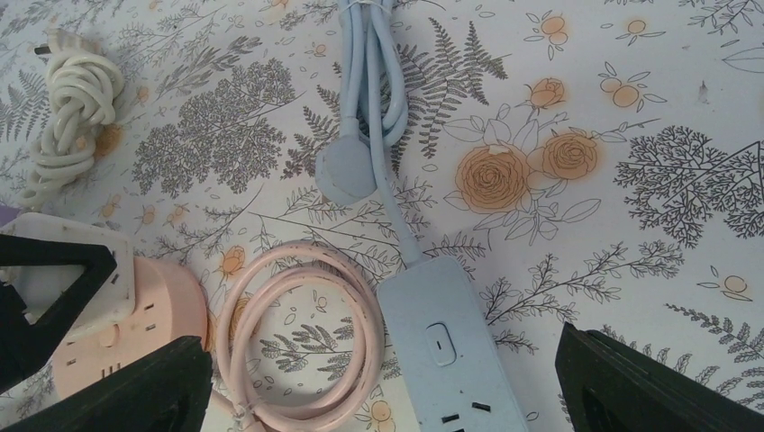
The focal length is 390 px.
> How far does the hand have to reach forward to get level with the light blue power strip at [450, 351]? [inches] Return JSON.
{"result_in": 2.3}
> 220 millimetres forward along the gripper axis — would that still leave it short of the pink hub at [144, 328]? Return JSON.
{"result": false}
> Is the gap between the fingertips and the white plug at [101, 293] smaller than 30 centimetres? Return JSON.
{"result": true}
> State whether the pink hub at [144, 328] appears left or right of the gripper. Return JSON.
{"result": "left"}
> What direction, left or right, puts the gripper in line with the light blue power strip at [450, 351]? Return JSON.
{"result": "right"}
